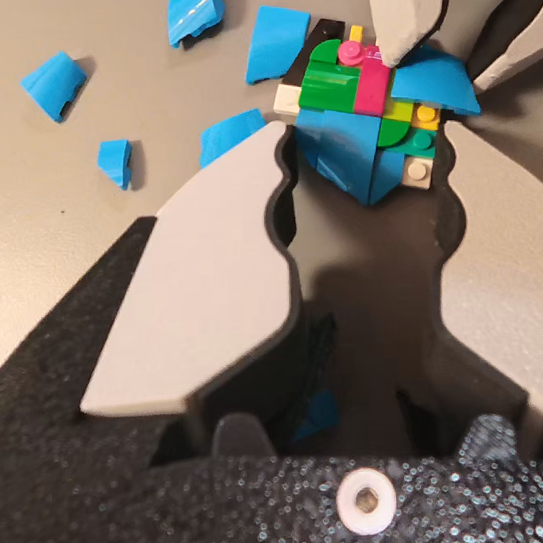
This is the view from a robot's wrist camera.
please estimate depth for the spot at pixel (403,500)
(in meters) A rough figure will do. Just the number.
0.05

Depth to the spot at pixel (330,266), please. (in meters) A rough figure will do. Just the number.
0.14

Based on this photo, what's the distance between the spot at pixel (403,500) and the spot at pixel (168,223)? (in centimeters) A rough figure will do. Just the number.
6

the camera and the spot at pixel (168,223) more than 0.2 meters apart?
no

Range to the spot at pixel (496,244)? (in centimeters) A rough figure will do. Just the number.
8

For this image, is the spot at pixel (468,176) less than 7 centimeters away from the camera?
no

